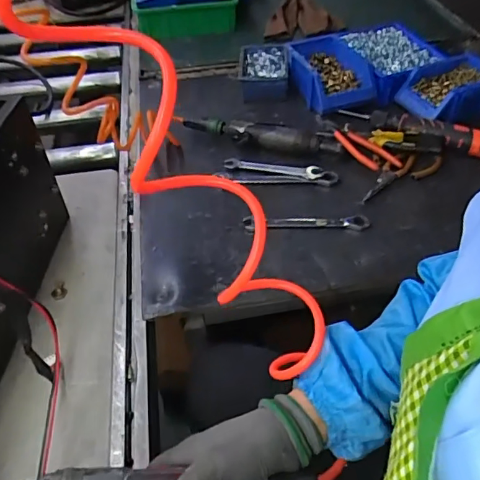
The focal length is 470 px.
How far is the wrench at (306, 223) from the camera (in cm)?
66.9
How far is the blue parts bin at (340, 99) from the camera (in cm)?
89.3
